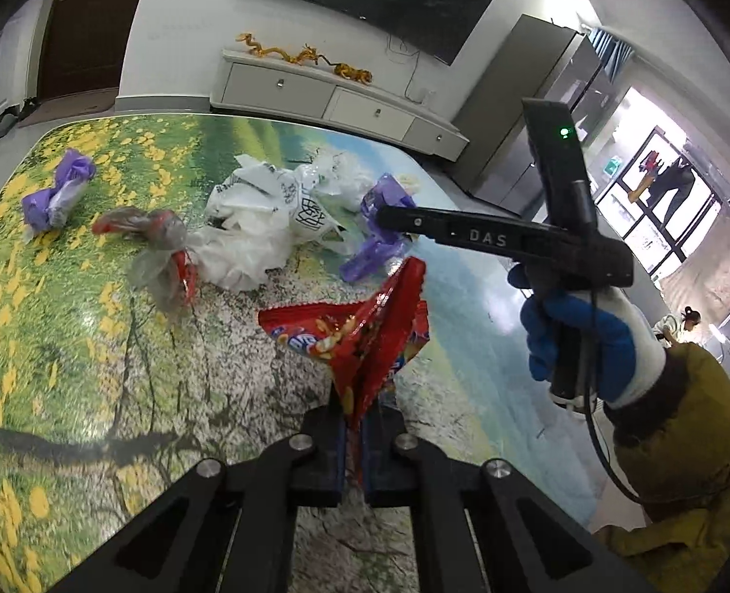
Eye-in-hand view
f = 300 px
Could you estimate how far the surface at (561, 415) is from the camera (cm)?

23.4 centimetres

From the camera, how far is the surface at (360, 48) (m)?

1.397 metres

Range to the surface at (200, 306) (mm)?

151 millimetres

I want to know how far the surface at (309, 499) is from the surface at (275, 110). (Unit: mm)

1710 millimetres

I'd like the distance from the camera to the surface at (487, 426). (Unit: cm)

18.6 centimetres

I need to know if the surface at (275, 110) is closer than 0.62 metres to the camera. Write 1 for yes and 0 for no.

0

